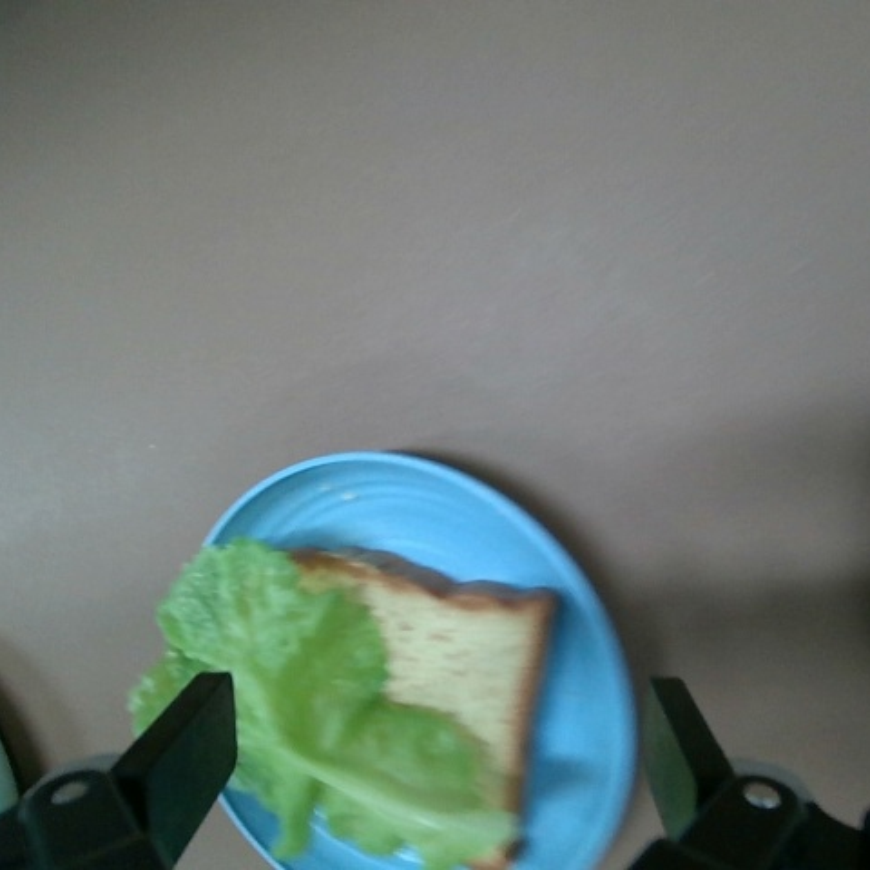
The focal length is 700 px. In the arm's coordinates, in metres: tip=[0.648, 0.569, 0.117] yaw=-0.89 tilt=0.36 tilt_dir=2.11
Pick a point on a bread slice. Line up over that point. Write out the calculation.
Bread slice: at (466, 644)
Spot straight below the gripper: (558, 581)
Gap right in the image ≈ -0.036 m
Gap up in the image ≈ -0.026 m
Image right, in the arm's axes = (cos(yaw), sin(yaw)) = (cos(-0.89), sin(-0.89)) = (0.629, -0.777)
Image up, in the arm's axes = (-sin(yaw), cos(yaw)) = (0.777, 0.629)
Move = gap right × image right + gap up × image up = -0.036 × (0.629, -0.777) + (-0.026) × (0.777, 0.629) = (-0.043, 0.012) m
Goal = tip + move = (0.648, 0.569) + (-0.043, 0.012) = (0.605, 0.581) m
Distance to move = √((-0.043)² + 0.012²) = 0.045 m
Lined up before moving (within 0.02 m)? 0.045 ≥ 0.02, so no
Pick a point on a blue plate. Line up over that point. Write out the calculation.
Blue plate: at (414, 508)
Spot straight below the gripper: (558, 581)
Gap right in the image ≈ -0.062 m
Gap up in the image ≈ 0.024 m
Image right, in the arm's axes = (cos(yaw), sin(yaw)) = (cos(-0.89), sin(-0.89)) = (0.629, -0.777)
Image up, in the arm's axes = (-sin(yaw), cos(yaw)) = (0.777, 0.629)
Move = gap right × image right + gap up × image up = -0.062 × (0.629, -0.777) + 0.024 × (0.777, 0.629) = (-0.020, 0.063) m
Goal = tip + move = (0.648, 0.569) + (-0.020, 0.063) = (0.628, 0.632) m
Distance to move = √((-0.020)² + 0.063²) = 0.066 m
Lined up before moving (within 0.02 m)? 0.066 ≥ 0.02, so no
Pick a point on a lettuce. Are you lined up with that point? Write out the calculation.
Lettuce: at (394, 774)
Spot straight below the gripper: (558, 581)
Gap right in the image ≈ -0.056 m
Gap up in the image ≈ -0.071 m
Image right, in the arm's axes = (cos(yaw), sin(yaw)) = (cos(-0.89), sin(-0.89)) = (0.629, -0.777)
Image up, in the arm's axes = (-sin(yaw), cos(yaw)) = (0.777, 0.629)
Move = gap right × image right + gap up × image up = -0.056 × (0.629, -0.777) + (-0.071) × (0.777, 0.629) = (-0.090, -0.001) m
Goal = tip + move = (0.648, 0.569) + (-0.090, -0.001) = (0.558, 0.568) m
Distance to move = √((-0.090)² + (-0.001)²) = 0.090 m
Lined up (within 0.02 m)? 0.090 ≥ 0.02, so no
